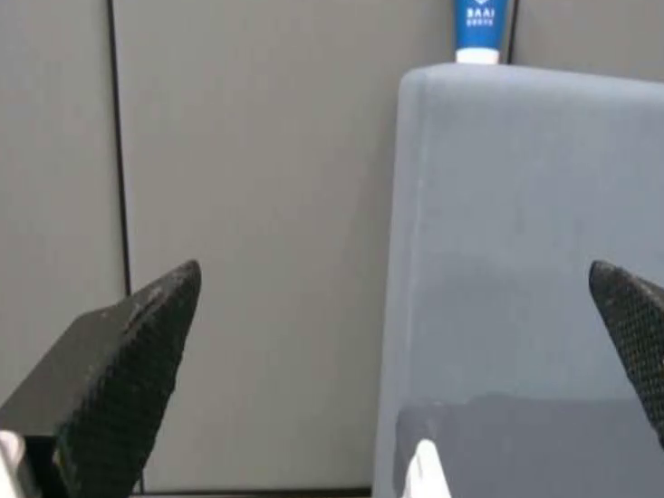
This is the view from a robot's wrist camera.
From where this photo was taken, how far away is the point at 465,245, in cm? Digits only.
51.5
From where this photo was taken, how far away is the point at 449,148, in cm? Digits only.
50.5
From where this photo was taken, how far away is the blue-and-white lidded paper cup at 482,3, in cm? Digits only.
53.7
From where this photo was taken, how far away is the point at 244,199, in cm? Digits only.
65.4
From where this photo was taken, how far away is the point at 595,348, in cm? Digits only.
52.9
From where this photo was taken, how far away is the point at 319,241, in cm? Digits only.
67.6
